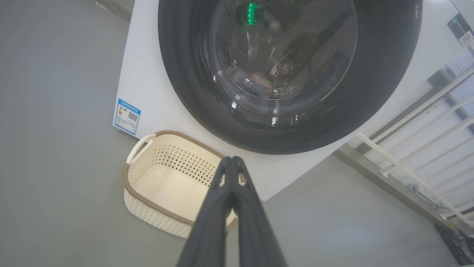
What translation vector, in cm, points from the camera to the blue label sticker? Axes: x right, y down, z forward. (-31.4, -4.2, 51.8)
